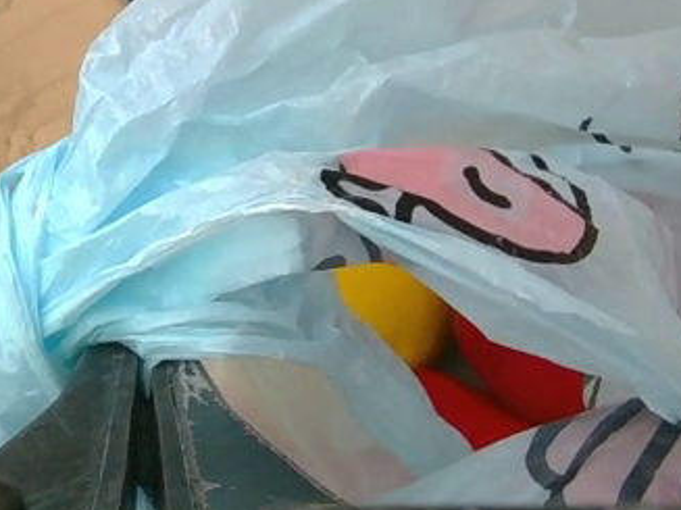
[request] Give the depth of the point at (209, 61) relative to the camera.
(a) 194 mm
(b) 296 mm
(c) 128 mm
(d) 450 mm
[reply] c
[request] Give the depth of the point at (450, 271) relative to the camera.
(a) 33 mm
(b) 66 mm
(c) 129 mm
[reply] c
[request] Give the depth of the point at (377, 215) relative to the camera.
(a) 180 mm
(b) 256 mm
(c) 126 mm
[reply] c
[request] Give the depth of the point at (242, 186) relative to the camera.
(a) 70 mm
(b) 125 mm
[reply] b
[request] Give the depth of the point at (480, 240) relative to the camera.
(a) 133 mm
(b) 70 mm
[reply] a
[request] Give the depth of the point at (261, 205) relative to the camera.
(a) 175 mm
(b) 353 mm
(c) 249 mm
(d) 123 mm
[reply] d
[request] Depth reading at the point at (215, 250)?
(a) 123 mm
(b) 455 mm
(c) 191 mm
(d) 294 mm
[reply] a
